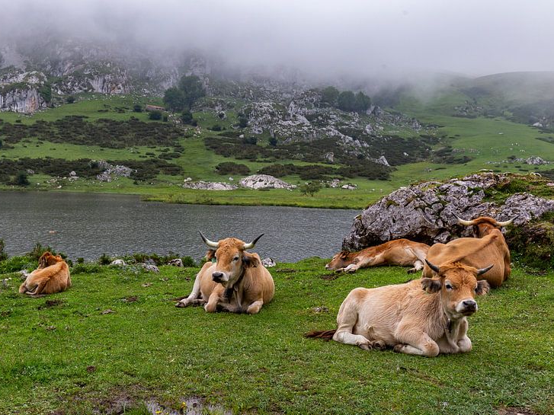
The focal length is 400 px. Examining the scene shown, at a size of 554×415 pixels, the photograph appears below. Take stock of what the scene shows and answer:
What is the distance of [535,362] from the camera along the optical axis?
8.05 m

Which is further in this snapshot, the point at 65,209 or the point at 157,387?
the point at 65,209

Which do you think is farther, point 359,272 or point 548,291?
point 359,272

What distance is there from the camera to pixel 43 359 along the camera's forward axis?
8416 mm

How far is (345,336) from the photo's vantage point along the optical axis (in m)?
9.39

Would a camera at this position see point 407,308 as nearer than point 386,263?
Yes

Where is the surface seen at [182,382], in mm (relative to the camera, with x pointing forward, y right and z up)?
(7328, -1754, -3253)

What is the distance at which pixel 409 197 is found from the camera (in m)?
25.0

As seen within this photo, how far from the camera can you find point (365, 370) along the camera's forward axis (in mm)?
7648

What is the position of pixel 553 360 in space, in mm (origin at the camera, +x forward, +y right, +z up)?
(8106, 5500, -3051)

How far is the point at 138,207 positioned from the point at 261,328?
6624 centimetres

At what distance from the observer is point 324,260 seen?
2723cm

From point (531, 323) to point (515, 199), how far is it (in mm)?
12188

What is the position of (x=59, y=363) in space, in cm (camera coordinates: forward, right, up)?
(822, -458, -329)

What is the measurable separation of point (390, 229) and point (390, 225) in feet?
0.78

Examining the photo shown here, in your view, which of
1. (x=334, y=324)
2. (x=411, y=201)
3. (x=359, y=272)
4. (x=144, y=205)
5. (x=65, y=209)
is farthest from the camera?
(x=144, y=205)

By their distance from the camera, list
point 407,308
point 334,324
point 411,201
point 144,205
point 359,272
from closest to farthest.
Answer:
1. point 407,308
2. point 334,324
3. point 359,272
4. point 411,201
5. point 144,205

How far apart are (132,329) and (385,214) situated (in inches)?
720

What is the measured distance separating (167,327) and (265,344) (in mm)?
3375

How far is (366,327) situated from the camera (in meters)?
9.34

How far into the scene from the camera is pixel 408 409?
6253mm

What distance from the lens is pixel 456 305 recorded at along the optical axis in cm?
773

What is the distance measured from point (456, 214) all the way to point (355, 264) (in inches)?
274
